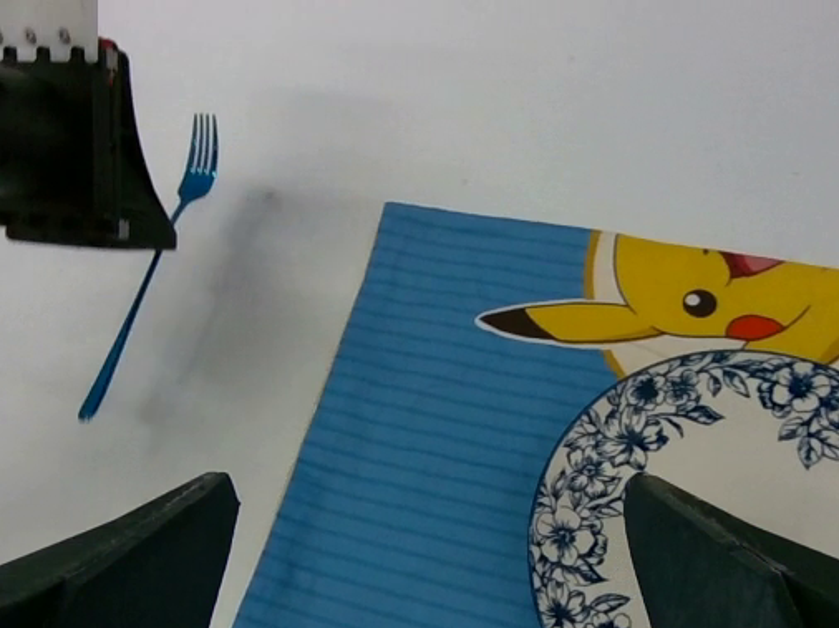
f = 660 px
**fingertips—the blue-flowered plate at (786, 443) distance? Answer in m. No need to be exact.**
about 0.27 m

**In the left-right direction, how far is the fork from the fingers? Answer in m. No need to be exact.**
left 0.15 m

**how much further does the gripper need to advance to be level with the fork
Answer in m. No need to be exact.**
about 0.31 m

